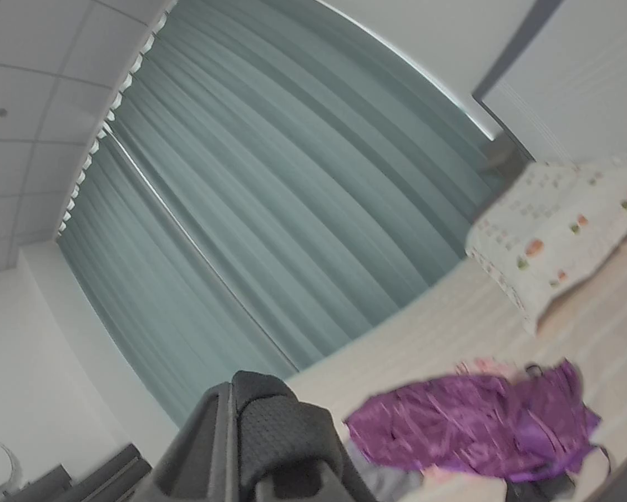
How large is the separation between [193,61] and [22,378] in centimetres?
318.8

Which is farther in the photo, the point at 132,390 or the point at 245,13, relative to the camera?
the point at 132,390

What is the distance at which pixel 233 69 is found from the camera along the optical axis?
1.564m

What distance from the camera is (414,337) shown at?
3.132ft

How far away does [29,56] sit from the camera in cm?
99.2

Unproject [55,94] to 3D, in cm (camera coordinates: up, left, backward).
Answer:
(117.0, 180.4, -135.9)

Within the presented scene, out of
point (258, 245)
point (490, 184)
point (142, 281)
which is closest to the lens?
point (490, 184)

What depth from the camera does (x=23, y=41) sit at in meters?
0.885

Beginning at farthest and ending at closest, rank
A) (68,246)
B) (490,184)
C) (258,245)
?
(68,246)
(258,245)
(490,184)

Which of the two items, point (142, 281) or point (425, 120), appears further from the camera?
point (142, 281)

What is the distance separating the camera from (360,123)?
147.4 cm

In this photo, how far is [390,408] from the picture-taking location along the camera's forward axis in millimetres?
489

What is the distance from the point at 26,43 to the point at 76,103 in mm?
681

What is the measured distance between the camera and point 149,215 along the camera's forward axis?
77.36 inches

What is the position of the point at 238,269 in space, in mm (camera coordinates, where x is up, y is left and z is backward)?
(-125, 480, -1833)

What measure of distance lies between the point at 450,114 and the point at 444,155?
0.689ft

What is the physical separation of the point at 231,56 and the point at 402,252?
155.1 centimetres

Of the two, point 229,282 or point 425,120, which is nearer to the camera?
point 425,120

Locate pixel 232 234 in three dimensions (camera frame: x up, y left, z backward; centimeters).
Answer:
(10.4, 51.7, -179.9)

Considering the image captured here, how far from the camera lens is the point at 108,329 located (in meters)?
2.414

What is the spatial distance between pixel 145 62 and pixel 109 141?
0.764 metres

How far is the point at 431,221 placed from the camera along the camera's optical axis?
1488 mm

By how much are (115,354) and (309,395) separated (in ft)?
7.627
